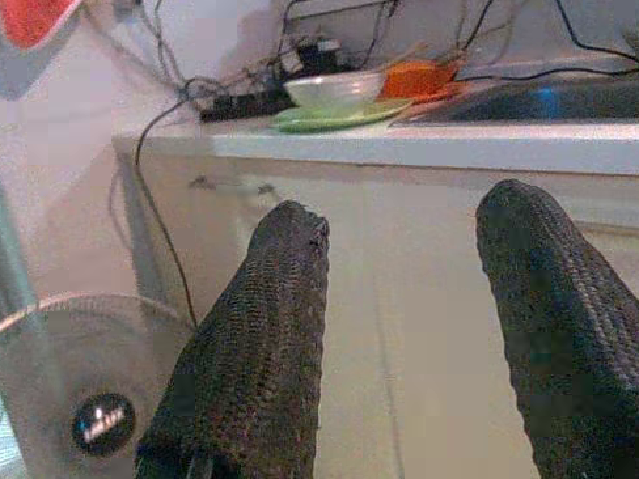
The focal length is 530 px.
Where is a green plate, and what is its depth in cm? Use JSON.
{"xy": [293, 121], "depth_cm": 78.5}
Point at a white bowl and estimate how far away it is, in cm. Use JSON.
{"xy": [346, 90], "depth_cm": 77.4}
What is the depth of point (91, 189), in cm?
103.8
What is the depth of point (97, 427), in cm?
84.8
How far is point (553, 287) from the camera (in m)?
0.071
